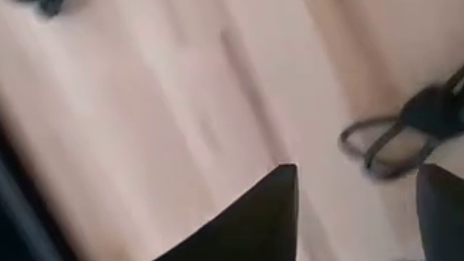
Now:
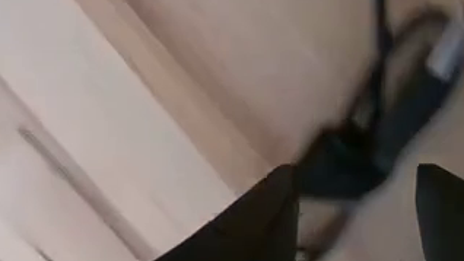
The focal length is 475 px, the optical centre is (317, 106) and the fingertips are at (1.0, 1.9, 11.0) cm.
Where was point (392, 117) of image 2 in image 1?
out of view
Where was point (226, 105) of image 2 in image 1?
[368, 54]
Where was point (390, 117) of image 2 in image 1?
out of view
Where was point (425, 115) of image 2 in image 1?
out of view
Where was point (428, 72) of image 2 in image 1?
out of view
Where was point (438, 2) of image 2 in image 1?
out of view
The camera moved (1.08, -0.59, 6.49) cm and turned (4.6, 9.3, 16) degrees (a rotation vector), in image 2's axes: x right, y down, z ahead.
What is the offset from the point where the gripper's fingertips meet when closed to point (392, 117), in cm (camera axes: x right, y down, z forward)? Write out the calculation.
Match in image 1: out of view, so can't triangulate
Depth by eye ≈ 11.7 cm
Right of the camera = (x - centre x) × depth / focal length = (392 - 317) × 11.7 / 475 = 1.8 cm
Down from the camera = (y - centre y) × depth / focal length = (117 - 106) × 11.7 / 475 = 0.3 cm
Offset = (right, down, depth) - fingertips = (1.8, 0.3, 11.7) - (1.0, 1.9, 11.0) = (0.8, -1.6, 0.7) cm
Would the fingertips close on that exact spot? maybe
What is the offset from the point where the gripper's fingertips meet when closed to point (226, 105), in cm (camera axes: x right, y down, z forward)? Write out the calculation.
Match in image 1: (368, 54)
Lens distortion: small
With the camera's turn undone = (368, 54) rotated by (-4.6, -9.3, -16) degrees = (281, 91)
Parallax in x = 281 - 226 = 55 px
Pixels from centre = 281 - 317 = -36 px
Depth = (focal length × move right - pixels from centre × move ahead) / parallax = (475 × 1.08 - (-36) × 6.49) / 55 = (513 - (-233.64)) / 55 = 746.64 / 55 = 13.6 cm
Right of the camera = (x - centre x) × depth / focal length = (226 - 317) × 13.6 / 475 = -2.6 cm
Down from the camera = (y - centre y) × depth / focal length = (105 - 106) × 13.6 / 475 = 0.0 cm
Offset = (right, down, depth) - fingertips = (-2.6, 0.0, 13.6) - (1.0, 1.9, 11.0) = (-3.6, -1.9, 2.6) cm
Would the fingertips close on that exact spot? no
